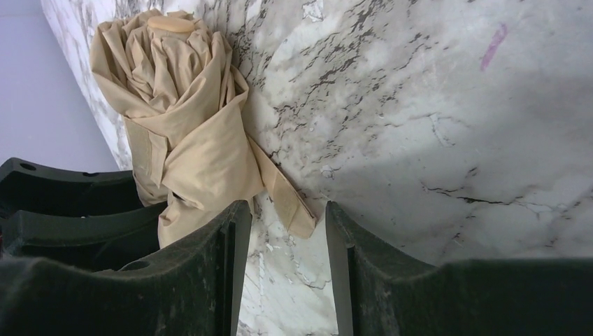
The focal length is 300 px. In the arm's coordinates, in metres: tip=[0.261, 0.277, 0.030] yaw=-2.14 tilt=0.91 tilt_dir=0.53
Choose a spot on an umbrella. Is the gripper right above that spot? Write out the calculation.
Umbrella: at (173, 87)
Where the gripper would land: (313, 194)
Offset right in the image ≈ -0.057 m
Offset up in the image ≈ 0.052 m
Image right, in the arm's axes = (cos(yaw), sin(yaw)) = (cos(-2.14), sin(-2.14)) = (-0.539, -0.842)
Image up, in the arm's axes = (-sin(yaw), cos(yaw)) = (0.842, -0.539)
Move = offset right × image right + offset up × image up = -0.057 × (-0.539, -0.842) + 0.052 × (0.842, -0.539) = (0.075, 0.020) m
Goal = tip + move = (0.261, 0.277) + (0.075, 0.020) = (0.336, 0.297) m
Distance to move = √(0.075² + 0.020²) = 0.078 m
Lined up (within 0.02 m)? 0.078 ≥ 0.02, so no
